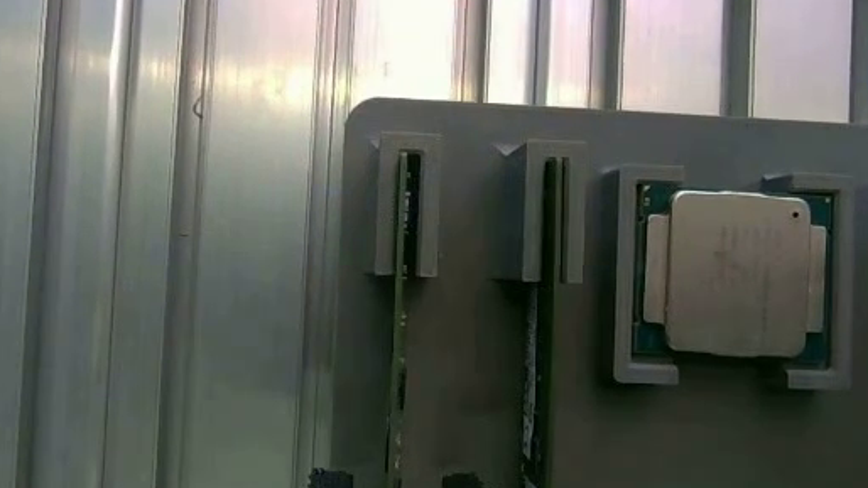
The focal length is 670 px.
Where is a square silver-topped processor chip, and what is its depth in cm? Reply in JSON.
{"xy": [738, 274], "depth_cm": 17.3}
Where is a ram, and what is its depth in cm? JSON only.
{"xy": [401, 323], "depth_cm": 16.4}
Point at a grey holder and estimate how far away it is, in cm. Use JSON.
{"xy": [468, 392], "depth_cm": 18.2}
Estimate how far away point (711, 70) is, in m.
0.20
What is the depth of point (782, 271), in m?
0.17
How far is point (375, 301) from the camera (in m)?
0.19
